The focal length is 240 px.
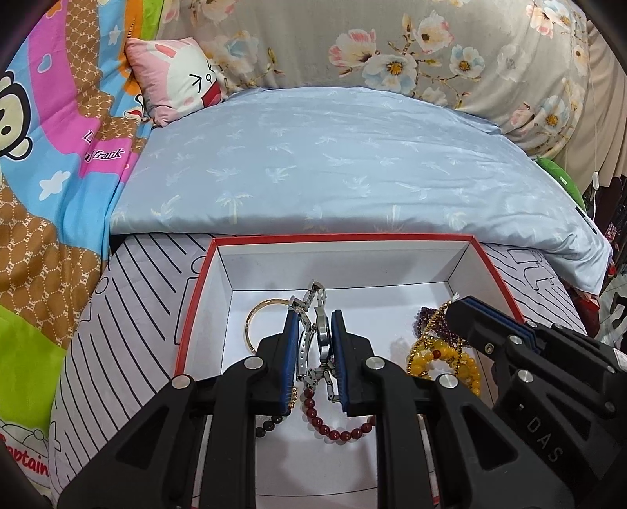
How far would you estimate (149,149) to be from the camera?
1.298 feet

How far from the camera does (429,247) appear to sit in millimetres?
193

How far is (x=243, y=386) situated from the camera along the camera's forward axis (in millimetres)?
66

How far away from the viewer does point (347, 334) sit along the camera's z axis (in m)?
0.10

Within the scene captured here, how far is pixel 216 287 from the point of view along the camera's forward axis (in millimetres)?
174

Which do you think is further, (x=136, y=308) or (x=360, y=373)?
(x=136, y=308)

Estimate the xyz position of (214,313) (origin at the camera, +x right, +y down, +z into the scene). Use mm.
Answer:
(-74, 44, 166)

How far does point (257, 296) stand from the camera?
0.690ft

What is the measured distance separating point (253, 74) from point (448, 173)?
0.82m

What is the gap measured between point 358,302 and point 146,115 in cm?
75.1

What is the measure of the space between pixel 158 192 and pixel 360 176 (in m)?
0.28

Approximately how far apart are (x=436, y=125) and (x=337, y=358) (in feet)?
2.56

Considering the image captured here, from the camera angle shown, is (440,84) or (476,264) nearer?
(476,264)

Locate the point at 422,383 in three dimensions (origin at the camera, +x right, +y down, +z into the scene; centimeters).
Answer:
(3.9, 4.6, 7.0)

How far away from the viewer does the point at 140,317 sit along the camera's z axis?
0.600 feet

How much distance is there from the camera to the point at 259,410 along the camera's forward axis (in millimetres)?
65

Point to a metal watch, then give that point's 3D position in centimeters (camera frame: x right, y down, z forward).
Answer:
(319,333), at (0.3, 3.6, 10.7)

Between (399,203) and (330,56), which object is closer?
(399,203)
